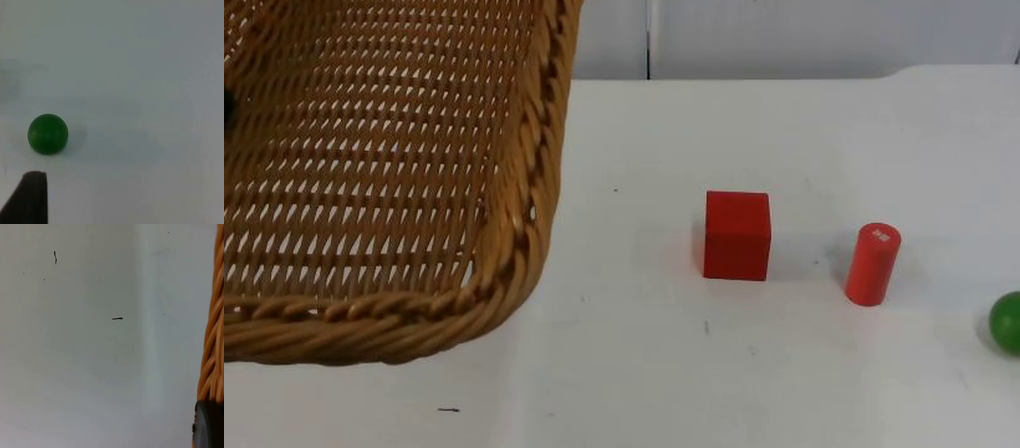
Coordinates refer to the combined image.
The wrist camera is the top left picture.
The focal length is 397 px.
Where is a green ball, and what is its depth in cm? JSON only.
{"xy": [47, 133], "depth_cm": 41.0}
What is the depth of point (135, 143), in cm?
44.0
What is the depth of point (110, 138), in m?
0.445
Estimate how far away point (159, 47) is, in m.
0.518
